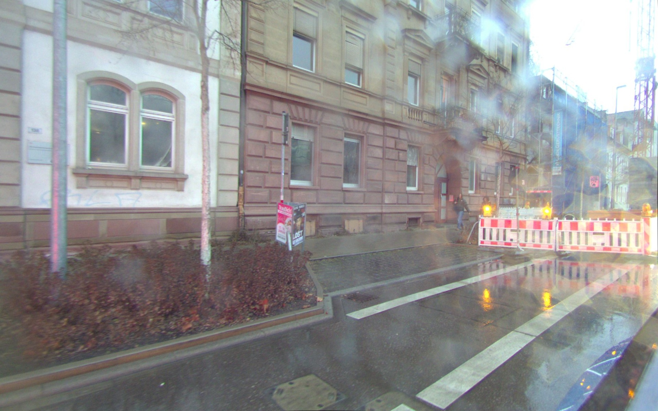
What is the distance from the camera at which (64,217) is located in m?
7.14

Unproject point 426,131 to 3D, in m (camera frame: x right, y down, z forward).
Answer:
(4.53, -3.00, 15.16)

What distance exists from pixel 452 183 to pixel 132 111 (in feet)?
49.1

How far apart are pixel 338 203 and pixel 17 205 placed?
8415 millimetres

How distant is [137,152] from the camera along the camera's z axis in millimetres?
8004

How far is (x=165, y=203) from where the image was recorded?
27.7 ft

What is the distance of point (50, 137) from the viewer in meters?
7.01

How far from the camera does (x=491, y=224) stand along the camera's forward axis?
11048 millimetres

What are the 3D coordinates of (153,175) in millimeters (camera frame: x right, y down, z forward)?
(-4091, -606, 8111)

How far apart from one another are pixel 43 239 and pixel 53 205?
69cm

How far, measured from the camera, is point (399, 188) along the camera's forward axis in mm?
14023

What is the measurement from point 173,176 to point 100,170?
1505 millimetres

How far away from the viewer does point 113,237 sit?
7.70m

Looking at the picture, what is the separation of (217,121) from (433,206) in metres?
10.4

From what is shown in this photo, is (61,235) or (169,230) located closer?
(61,235)

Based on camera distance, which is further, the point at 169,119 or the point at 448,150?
the point at 448,150

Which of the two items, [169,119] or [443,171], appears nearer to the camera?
[169,119]

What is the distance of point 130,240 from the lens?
7912mm

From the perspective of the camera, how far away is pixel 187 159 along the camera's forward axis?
876 centimetres

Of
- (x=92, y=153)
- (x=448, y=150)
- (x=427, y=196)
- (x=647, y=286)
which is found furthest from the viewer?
(x=448, y=150)

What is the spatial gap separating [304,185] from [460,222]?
8303 mm

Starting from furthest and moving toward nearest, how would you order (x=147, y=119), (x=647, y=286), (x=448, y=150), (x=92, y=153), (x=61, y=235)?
1. (x=448, y=150)
2. (x=647, y=286)
3. (x=147, y=119)
4. (x=92, y=153)
5. (x=61, y=235)

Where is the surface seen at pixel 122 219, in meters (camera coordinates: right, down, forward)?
(-4.65, 0.39, 7.82)
